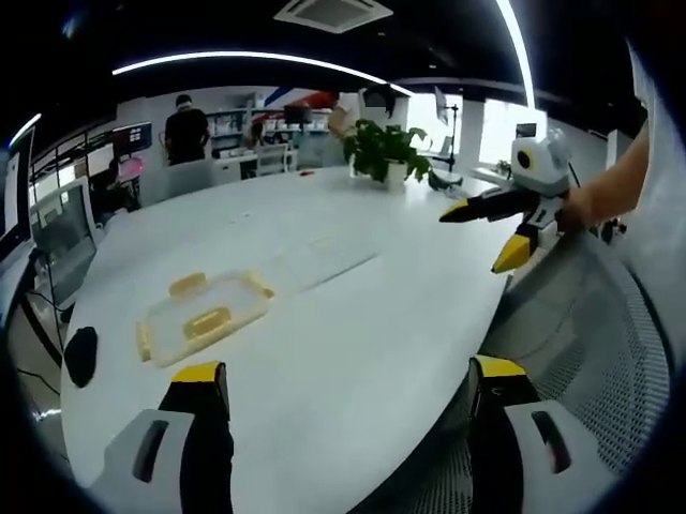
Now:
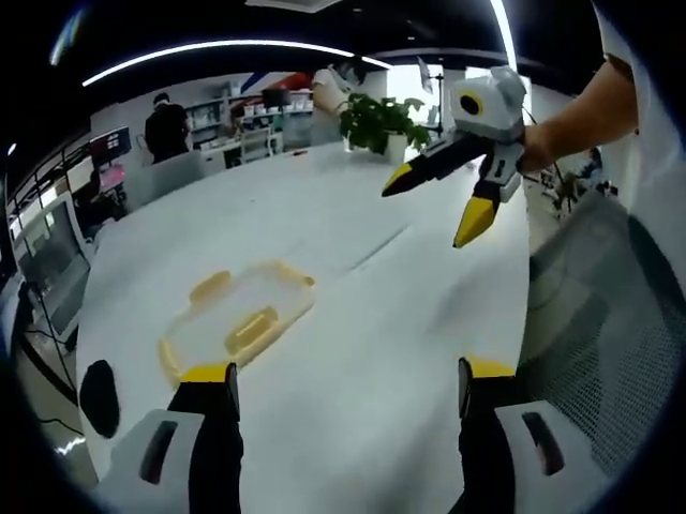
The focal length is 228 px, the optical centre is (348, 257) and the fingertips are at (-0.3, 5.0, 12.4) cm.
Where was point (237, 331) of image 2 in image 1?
[193, 321]
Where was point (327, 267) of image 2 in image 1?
[292, 282]
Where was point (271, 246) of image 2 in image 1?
[250, 258]
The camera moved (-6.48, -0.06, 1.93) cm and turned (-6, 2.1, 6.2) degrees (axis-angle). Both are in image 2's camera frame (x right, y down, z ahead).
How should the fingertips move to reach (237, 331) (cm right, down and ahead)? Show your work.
Same point in image 1: (193, 321)
Lens distortion: too large to triangulate
Depth: about 17.5 cm
Right of the camera: about -9.7 cm
Down from the camera: about 6.5 cm
From the fingertips = (right, down, depth) - fingertips = (-9.7, 6.5, 17.5) - (-0.3, 5.0, 12.4) = (-9.4, 1.5, 5.1) cm
Would closing now pinch that exact spot? no
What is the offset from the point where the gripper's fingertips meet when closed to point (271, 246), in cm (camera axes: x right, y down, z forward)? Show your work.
Same point in image 1: (250, 258)
Lens distortion: too large to triangulate
Depth: about 35.0 cm
Right of the camera: about -12.3 cm
Down from the camera: about -1.8 cm
From the fingertips = (right, down, depth) - fingertips = (-12.3, -1.8, 35.0) - (-0.3, 5.0, 12.4) = (-12.0, -6.8, 22.6) cm
Would closing now pinch that exact spot? no
